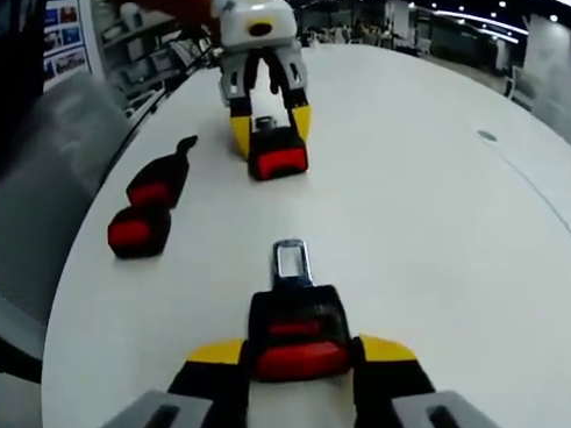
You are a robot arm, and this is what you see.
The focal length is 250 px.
Q1. Find the distance between the point at (489, 329) and the camera.
A1. 4.1 inches

Q2. Give me the depth of the point at (352, 426).
A2. 3.3 inches

Q3. Which is at a greater distance from the camera, the point at (314, 427) or the point at (171, 368)?
A3. the point at (171, 368)

Q4. From the camera, how far is the point at (214, 333)?
A4. 5.1 inches

Q5. Distance from camera: which is greater, the point at (498, 235) or the point at (261, 34)?
A5. the point at (261, 34)

Q6. Based on this photo, what's the distance between the point at (489, 329) and the point at (171, 368)?
A6. 7.9 inches

